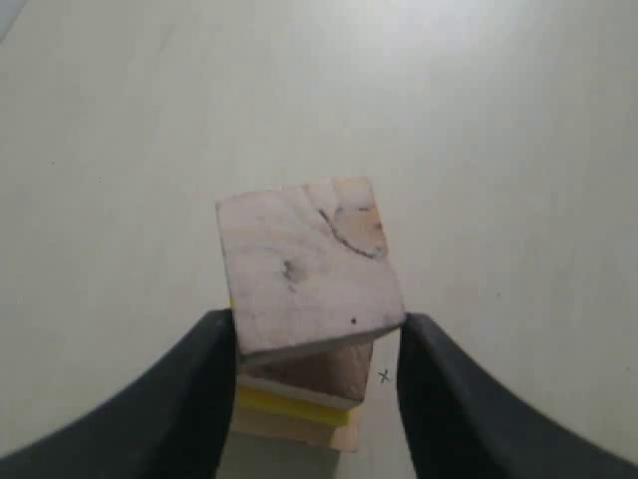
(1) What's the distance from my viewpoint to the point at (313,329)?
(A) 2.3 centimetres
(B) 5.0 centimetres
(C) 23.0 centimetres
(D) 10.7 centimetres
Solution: D
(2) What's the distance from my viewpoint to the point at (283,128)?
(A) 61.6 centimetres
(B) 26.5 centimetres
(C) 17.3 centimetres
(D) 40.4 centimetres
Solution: D
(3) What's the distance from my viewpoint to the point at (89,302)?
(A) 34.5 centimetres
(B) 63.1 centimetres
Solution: A
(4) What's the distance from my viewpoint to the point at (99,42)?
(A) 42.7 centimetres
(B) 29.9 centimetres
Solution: A
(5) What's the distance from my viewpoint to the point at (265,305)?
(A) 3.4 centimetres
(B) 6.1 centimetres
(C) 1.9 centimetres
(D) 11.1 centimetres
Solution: D
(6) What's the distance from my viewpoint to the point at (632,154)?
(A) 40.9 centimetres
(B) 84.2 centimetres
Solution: A
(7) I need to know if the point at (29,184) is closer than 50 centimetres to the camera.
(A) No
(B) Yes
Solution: B
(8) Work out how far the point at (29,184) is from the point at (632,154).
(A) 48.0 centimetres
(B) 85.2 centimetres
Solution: A
